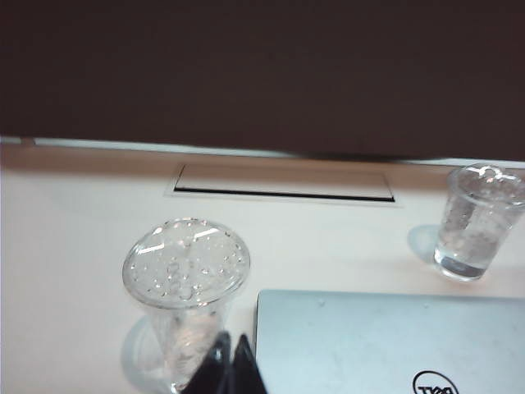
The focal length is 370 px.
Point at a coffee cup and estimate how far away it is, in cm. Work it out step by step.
Location: (186, 283)
Endpoints: (125, 261), (222, 323)
Size in the image = √((222 - 125)² + (323 - 261)²) = 115 px
Actual size ≈ 8.5 cm
Distance from the camera = focal length · actual size / size in the image = 370 · 8.5 / 115 = 27.3 cm
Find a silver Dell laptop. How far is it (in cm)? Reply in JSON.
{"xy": [385, 345], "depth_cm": 37.3}
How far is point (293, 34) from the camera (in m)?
0.608
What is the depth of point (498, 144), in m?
0.715
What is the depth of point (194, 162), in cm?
71.8
